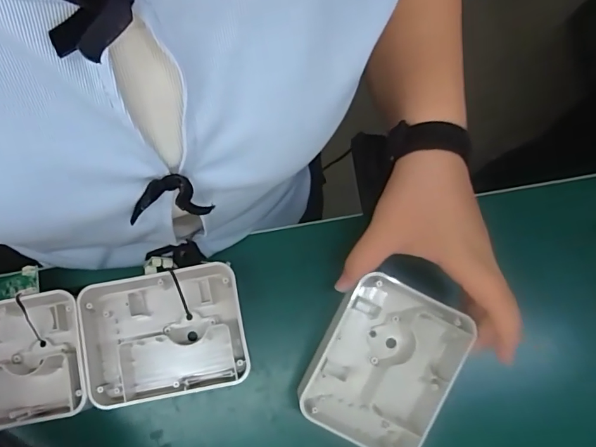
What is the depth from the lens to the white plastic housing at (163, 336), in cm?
36.7
